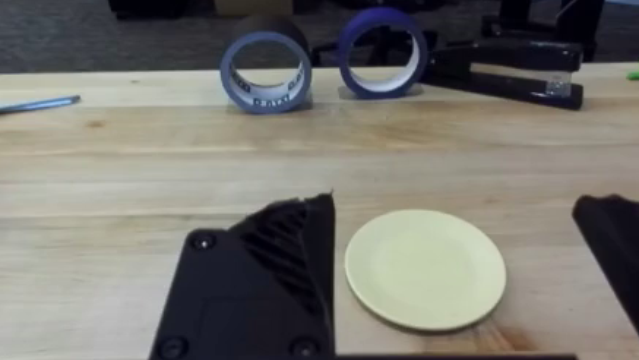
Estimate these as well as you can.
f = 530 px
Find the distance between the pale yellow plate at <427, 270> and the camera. 388mm
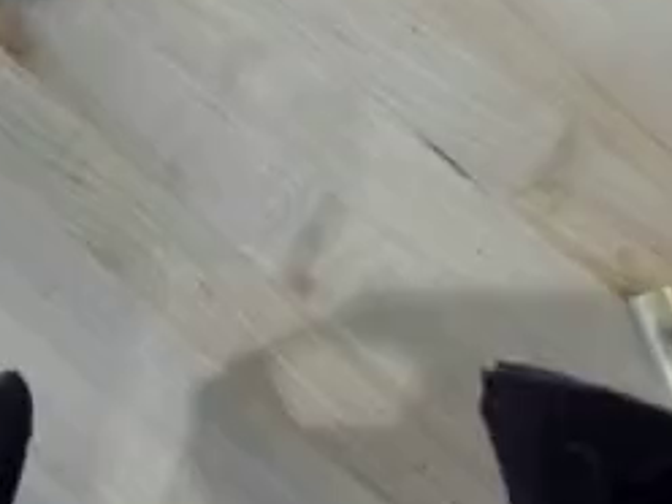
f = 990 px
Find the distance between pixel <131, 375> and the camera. 445mm
